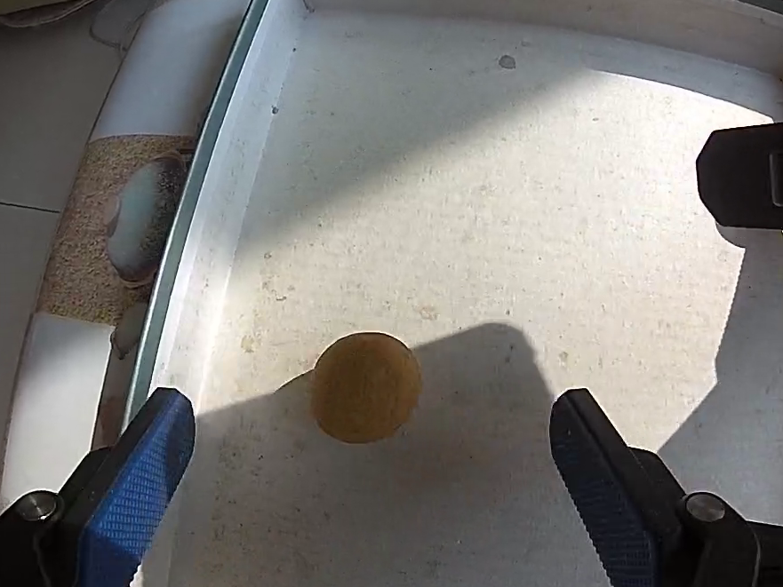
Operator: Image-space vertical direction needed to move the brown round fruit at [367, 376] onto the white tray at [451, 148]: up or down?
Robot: up
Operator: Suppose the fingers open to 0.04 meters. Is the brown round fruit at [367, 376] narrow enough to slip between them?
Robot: yes
